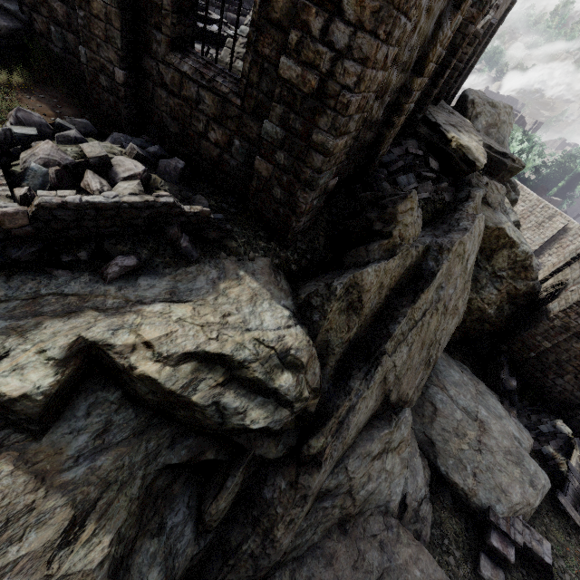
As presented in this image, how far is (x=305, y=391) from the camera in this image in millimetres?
5078

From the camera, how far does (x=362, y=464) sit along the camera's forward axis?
7422mm

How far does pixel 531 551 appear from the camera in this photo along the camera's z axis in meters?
9.99

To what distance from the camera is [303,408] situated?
203 inches

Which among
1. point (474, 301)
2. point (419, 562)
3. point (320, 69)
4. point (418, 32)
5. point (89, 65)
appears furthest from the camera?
point (474, 301)

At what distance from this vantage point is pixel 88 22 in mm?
6051

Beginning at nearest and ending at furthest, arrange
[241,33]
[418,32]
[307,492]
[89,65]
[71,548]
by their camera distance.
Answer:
1. [71,548]
2. [307,492]
3. [418,32]
4. [89,65]
5. [241,33]

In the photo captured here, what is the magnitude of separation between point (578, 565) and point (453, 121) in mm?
19502

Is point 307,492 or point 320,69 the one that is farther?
point 307,492

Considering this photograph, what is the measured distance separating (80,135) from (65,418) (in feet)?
17.0

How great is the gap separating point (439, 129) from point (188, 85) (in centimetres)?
1237

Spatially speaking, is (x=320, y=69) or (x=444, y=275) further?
(x=444, y=275)

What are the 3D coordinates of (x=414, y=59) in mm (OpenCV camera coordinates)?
(2991, -5536, 6961)

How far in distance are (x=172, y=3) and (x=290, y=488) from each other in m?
9.33

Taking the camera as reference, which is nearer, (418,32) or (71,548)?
(71,548)

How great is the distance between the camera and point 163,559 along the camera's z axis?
4223mm

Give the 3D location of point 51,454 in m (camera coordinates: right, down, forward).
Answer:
(-2.94, 2.03, 3.57)

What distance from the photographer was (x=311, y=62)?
4434mm

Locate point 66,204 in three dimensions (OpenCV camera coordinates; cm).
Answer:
(-313, -120, 406)

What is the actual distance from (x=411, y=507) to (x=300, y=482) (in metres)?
5.94

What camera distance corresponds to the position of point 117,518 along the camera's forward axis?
378 cm

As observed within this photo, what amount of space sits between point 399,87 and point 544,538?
51.3ft

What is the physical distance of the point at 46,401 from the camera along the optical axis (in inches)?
134
